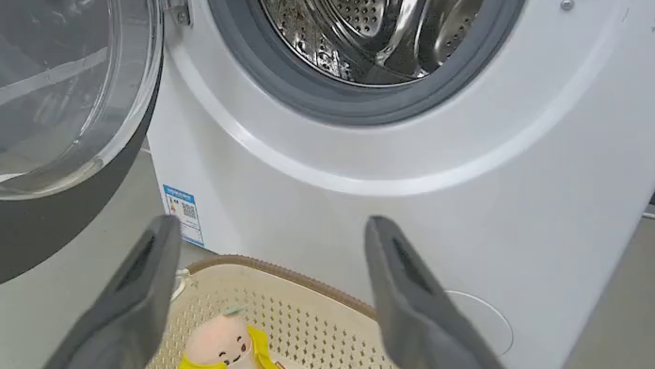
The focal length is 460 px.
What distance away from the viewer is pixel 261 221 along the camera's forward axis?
2.149ft

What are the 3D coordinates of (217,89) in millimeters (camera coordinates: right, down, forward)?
(-143, -124, 594)

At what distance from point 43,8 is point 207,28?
7.23 inches

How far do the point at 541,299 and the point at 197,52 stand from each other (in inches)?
19.19

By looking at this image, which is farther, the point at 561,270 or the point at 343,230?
the point at 343,230

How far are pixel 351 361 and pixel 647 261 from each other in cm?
56.8

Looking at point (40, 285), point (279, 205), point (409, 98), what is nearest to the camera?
point (409, 98)

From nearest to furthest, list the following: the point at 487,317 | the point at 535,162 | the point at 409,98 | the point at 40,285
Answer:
the point at 535,162 < the point at 409,98 < the point at 487,317 < the point at 40,285

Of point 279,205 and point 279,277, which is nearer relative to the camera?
point 279,277

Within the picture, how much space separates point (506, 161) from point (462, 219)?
0.081 meters

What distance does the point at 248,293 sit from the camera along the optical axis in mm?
589

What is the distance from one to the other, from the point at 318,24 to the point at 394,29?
0.134m

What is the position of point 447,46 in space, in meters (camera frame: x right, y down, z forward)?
(0.195, -0.228, 0.809)

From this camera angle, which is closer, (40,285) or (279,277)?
(279,277)

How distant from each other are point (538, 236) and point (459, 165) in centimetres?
10.0

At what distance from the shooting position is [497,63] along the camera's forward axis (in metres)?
0.432

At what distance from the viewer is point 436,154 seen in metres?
0.497

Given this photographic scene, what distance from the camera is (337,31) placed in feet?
2.794

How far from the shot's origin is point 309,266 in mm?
656

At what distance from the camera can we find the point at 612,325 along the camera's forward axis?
2.321ft

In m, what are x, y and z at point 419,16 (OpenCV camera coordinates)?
(0.150, -0.280, 0.810)

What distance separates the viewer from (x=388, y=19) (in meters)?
0.834

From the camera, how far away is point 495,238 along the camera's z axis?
1.625 ft
